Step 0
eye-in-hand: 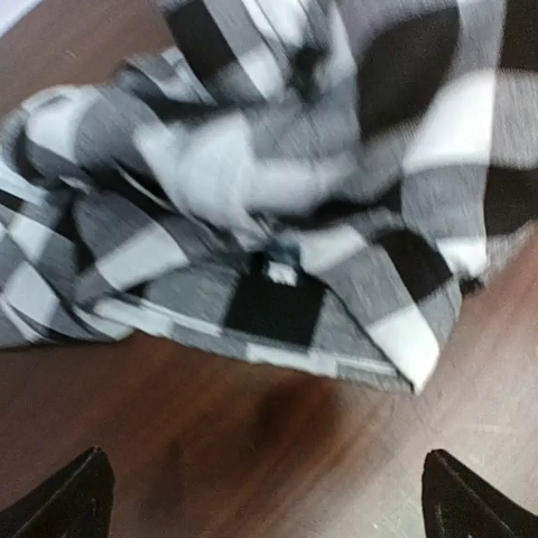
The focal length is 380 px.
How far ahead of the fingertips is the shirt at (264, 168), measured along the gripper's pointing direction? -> 57 millimetres
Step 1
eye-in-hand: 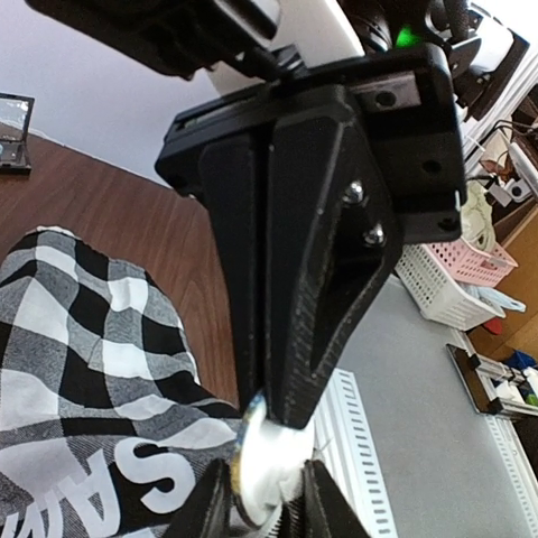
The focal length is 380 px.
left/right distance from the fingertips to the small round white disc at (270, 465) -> right: 1 millimetre
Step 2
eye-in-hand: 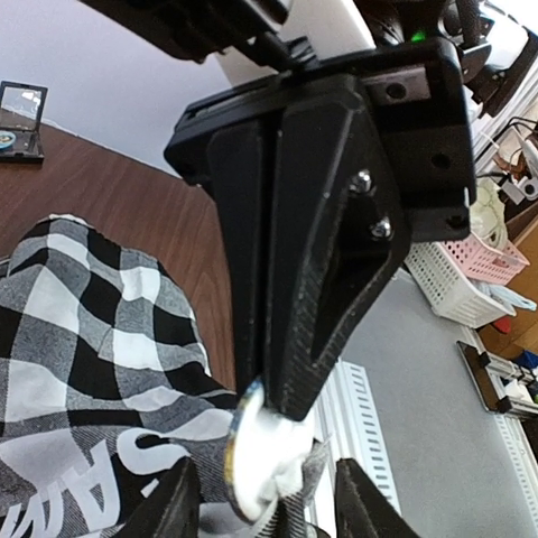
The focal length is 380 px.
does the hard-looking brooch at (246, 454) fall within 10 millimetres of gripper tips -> no
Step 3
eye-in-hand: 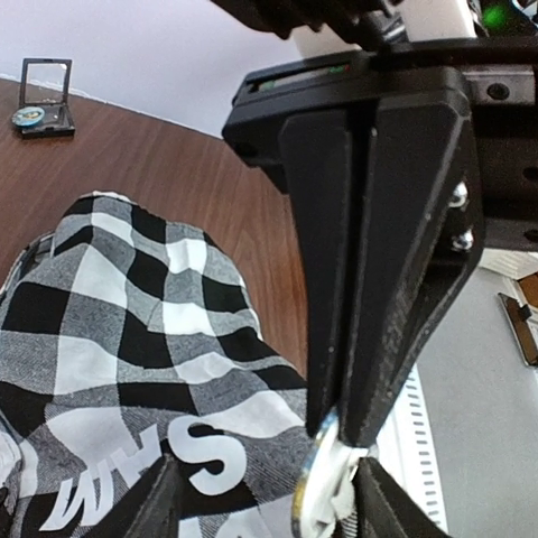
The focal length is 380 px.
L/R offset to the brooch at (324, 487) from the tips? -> right: 13 millimetres
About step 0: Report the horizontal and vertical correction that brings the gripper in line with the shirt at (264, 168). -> left: 1 millimetre and up: 71 millimetres
